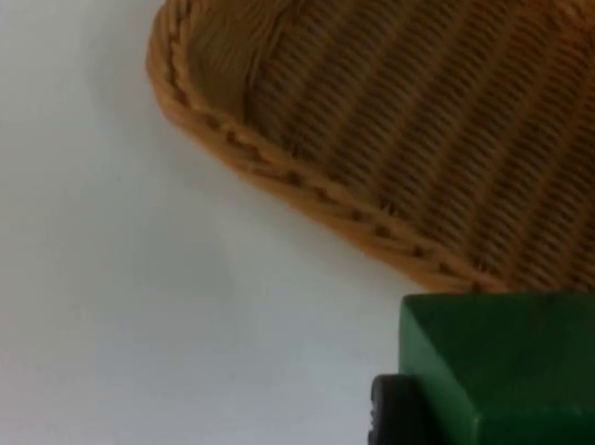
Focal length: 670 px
Input: Distance from the point at x=354, y=3 to the point at x=243, y=300 in centimeters? Just the number.
Output: 14.7
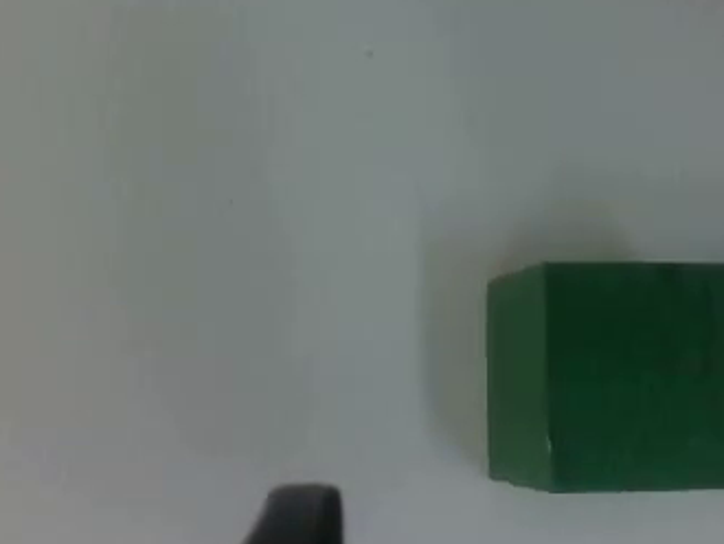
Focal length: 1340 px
Input: Distance from the point at x=156, y=205 to the point at x=628, y=382 in centimeters? Just the number.
Output: 12.0
